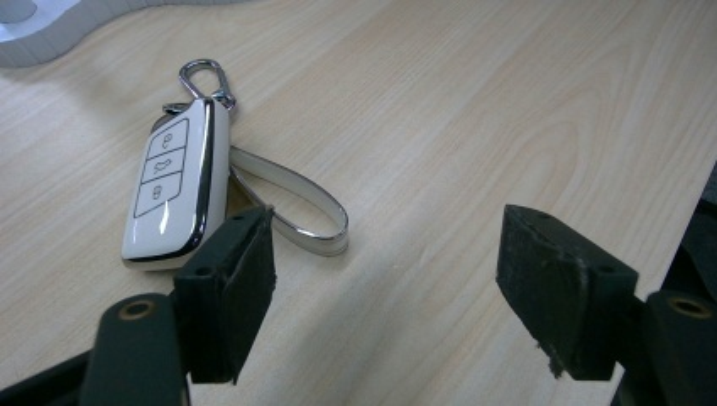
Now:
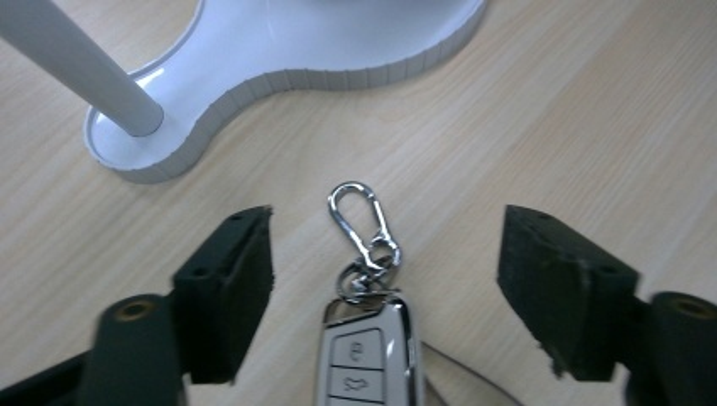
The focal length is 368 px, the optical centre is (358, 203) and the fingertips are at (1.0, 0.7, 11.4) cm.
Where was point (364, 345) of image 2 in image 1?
[173, 135]
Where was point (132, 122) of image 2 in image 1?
out of view
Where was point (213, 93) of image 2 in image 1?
out of view
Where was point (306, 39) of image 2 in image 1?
out of view
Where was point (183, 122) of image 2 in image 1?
[54, 12]
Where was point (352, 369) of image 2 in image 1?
[162, 155]
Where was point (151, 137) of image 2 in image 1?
[21, 24]
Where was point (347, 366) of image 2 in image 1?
[158, 154]
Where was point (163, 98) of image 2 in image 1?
out of view
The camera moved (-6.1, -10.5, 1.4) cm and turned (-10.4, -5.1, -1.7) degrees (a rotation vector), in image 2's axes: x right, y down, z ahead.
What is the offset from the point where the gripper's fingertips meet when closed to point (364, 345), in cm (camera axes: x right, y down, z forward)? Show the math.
Same point in image 1: (173, 135)
Lens distortion: small
With the camera's turn undone = (173, 135) rotated by (10.4, 5.1, 1.7) degrees = (207, 62)
Shift in y = 62 − 345 = -283 px
Pixels from centre = 62 − 203 = -141 px
Depth = (focal length × move down − pixels from centre × move ahead) ÷ shift = (368 × (-10.5) − (-141) × 1.4) ÷ (-283) = (-3864 − (-197.4)) ÷ (-283) = -3666.6 ÷ (-283) = 13.0 cm
Right of the camera = (x − centre x) × depth ÷ focal length = (364 − 358) × 13.0 ÷ 368 = 0.2 cm
Down from the camera = (y − centre y) × depth ÷ focal length = (345 − 203) × 13.0 ÷ 368 = 5.0 cm
Offset = (right, down, depth) − fingertips = (0.2, 5.0, 13.0) − (1.0, 0.7, 11.4) = (-0.8, 4.3, 1.6) cm
Between the fingers? no
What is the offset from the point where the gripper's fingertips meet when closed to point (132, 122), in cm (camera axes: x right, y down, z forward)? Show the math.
Same point in image 1: out of view, so can't triangulate
Estimated depth ≈ 16.8 cm
Right of the camera = (x − centre x) × depth ÷ focal length = (132 − 358) × 16.8 ÷ 368 = -10.3 cm
Down from the camera = (y − centre y) × depth ÷ focal length = (122 − 203) × 16.8 ÷ 368 = -3.7 cm
Offset = (right, down, depth) − fingertips = (-10.3, -3.7, 16.8) − (1.0, 0.7, 11.4) = (-11.3, -4.4, 5.4) cm
Between the fingers? no
